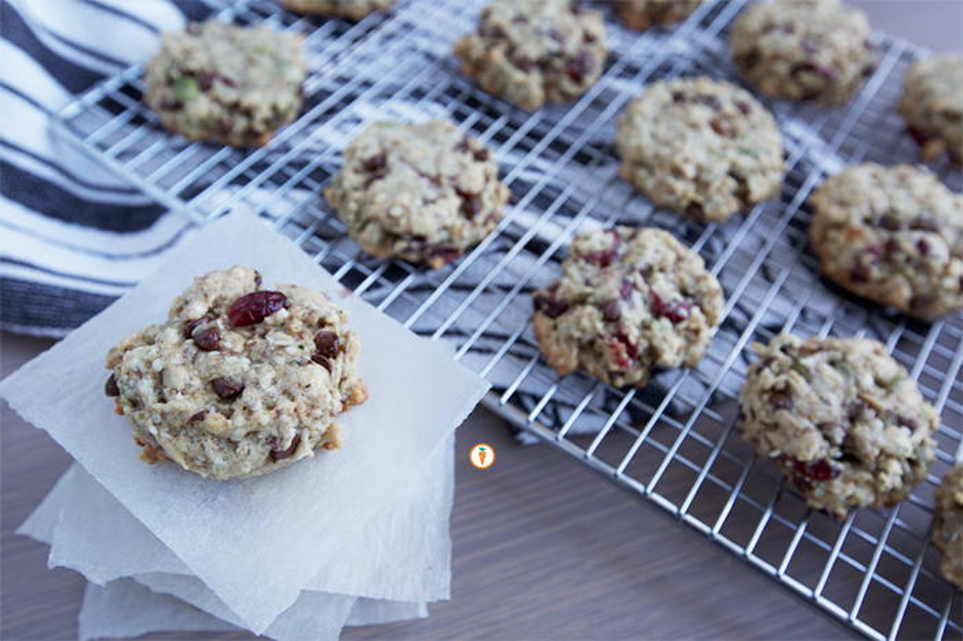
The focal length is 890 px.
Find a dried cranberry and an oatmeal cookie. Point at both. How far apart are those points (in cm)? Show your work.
Dried cranberry: pixel (255, 307), depth ≈ 21.9 cm
Oatmeal cookie: pixel (237, 377), depth ≈ 21.0 cm
Offset across the image ≈ 1.7 cm
Depth offset = 21.9 - 21.0 = 0.9 cm
Distance = sqrt(offset across the image^2 + depth offset^2) = sqrt(1.7^2 + 0.9^2) = 1.9 cm
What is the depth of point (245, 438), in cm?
20.8
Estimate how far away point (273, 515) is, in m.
0.211
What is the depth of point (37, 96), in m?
0.282
